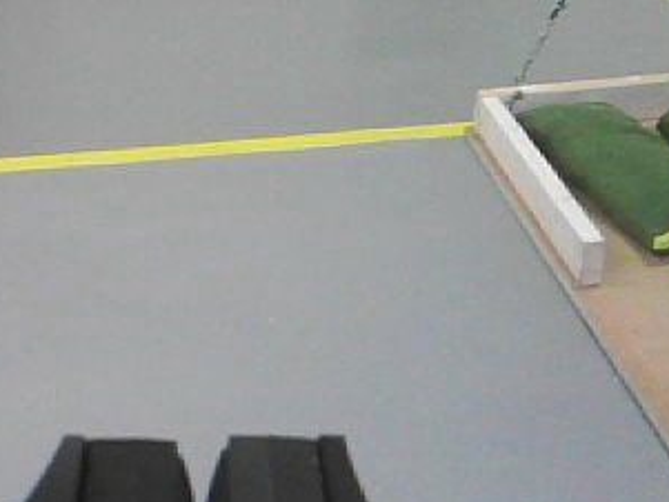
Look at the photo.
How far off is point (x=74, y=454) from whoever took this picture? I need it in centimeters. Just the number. 14.0
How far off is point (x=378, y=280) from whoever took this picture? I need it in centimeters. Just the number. 169.9
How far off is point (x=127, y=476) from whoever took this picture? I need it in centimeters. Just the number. 13.1
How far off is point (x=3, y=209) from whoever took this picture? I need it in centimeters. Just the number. 187.2
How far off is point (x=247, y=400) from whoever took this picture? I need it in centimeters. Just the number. 146.1
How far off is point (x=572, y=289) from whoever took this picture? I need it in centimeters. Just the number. 167.9
